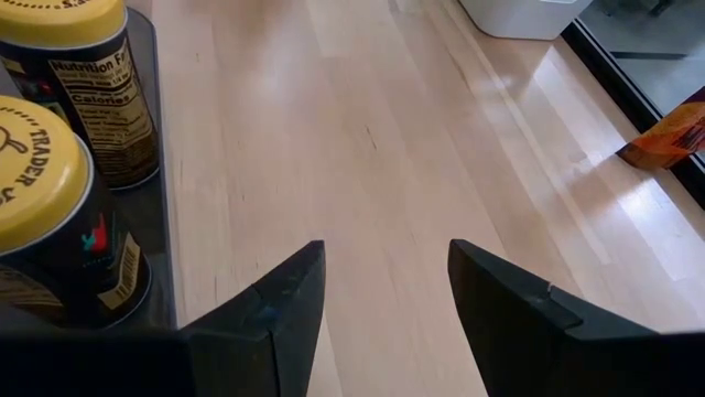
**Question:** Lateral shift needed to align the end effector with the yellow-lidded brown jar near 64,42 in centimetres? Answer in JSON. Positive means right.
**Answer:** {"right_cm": -11.9}

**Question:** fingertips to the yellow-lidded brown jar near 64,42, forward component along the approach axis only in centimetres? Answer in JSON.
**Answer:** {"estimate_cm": 5.0}

